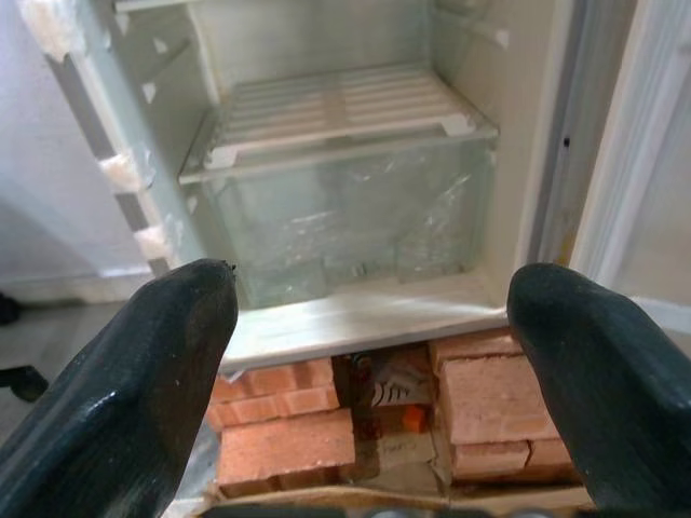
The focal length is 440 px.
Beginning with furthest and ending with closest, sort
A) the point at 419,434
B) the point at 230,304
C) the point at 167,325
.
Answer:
the point at 419,434
the point at 230,304
the point at 167,325

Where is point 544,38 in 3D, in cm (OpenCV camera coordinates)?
(17.3, -19.4, 38.8)

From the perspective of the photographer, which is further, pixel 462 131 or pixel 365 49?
pixel 365 49

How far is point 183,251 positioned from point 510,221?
1.243ft

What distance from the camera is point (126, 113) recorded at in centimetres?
39.5

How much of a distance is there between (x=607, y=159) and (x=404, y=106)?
259 mm

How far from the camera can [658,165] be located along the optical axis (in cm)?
31.4

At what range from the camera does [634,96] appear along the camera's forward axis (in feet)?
0.99

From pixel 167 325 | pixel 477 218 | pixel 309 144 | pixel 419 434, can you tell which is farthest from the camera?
pixel 419 434

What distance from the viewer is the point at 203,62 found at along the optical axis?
64.9 centimetres

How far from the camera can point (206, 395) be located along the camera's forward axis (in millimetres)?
87

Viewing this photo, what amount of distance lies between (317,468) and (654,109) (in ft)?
1.89

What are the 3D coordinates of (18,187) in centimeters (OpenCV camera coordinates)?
(-64.4, -13.8, 86.4)

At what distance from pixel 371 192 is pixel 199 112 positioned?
26.3 centimetres

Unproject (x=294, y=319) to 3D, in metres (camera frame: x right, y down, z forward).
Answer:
(-0.075, 0.087, 0.617)

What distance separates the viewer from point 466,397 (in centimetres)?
55.9

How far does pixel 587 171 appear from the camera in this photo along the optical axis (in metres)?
0.39

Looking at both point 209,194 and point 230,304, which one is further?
point 209,194

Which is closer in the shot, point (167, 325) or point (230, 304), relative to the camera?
point (167, 325)

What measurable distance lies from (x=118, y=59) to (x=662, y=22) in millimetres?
415

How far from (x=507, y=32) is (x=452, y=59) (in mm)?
161

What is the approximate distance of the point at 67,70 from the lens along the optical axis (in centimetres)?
34.4

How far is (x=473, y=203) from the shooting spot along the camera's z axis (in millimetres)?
578
